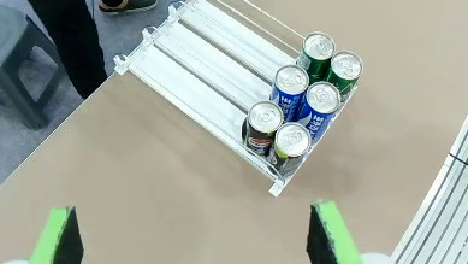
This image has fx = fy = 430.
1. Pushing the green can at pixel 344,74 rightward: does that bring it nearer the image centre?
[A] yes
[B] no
B
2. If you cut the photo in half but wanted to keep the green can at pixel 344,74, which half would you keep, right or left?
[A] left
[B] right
B
